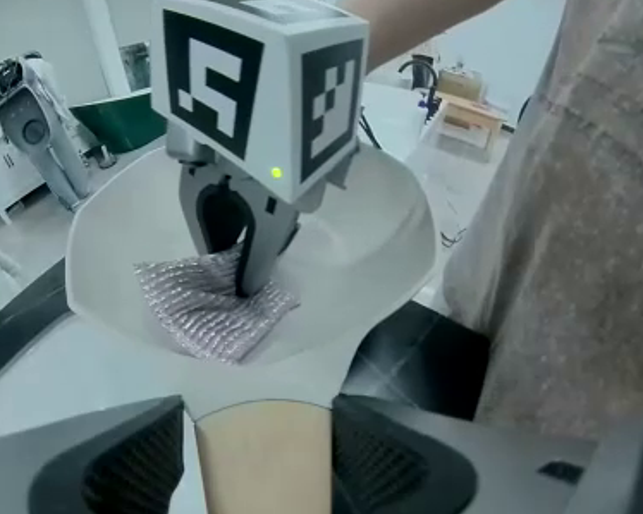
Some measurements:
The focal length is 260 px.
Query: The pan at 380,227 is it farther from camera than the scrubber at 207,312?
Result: Yes.
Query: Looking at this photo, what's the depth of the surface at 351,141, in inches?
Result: 5.2 in.
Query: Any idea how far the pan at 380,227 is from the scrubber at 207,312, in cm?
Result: 17.9 cm.
